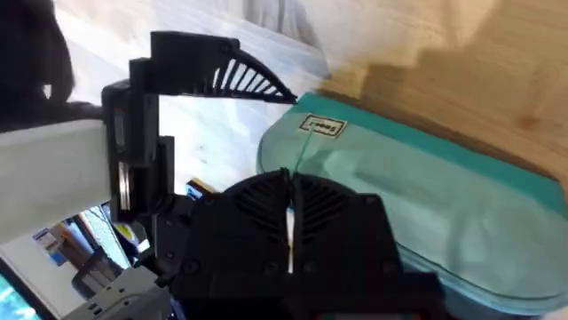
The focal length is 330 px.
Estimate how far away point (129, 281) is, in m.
0.383
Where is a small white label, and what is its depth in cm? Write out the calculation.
Position in the image: (328, 125)
Opposite edges: (303, 122), (343, 130)
Size in the image = √((343 − 303)² + (130 − 122)²) = 41 px
True size ≈ 3.3 cm
Distance = focal length × true size ÷ size in the image = 330 × 3.3 ÷ 41 = 26.6 cm
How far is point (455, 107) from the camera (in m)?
0.233
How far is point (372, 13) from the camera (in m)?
0.232
